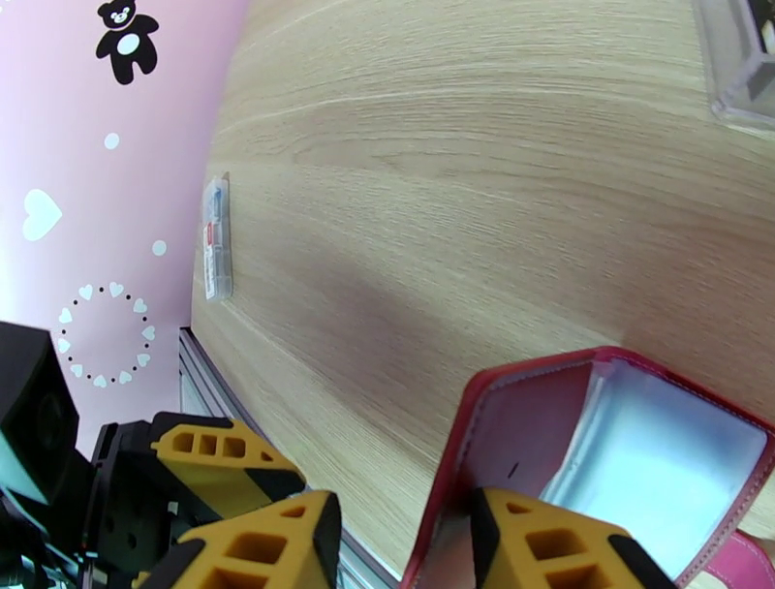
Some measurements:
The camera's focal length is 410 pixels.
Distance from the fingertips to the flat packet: 14 inches.
